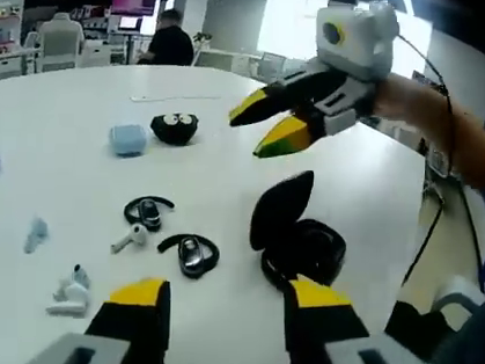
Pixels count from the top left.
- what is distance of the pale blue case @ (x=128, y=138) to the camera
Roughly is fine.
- 29 centimetres
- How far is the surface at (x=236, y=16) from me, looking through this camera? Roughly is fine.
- 518 centimetres
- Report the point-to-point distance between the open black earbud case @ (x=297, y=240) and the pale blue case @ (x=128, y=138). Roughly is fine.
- 24 centimetres
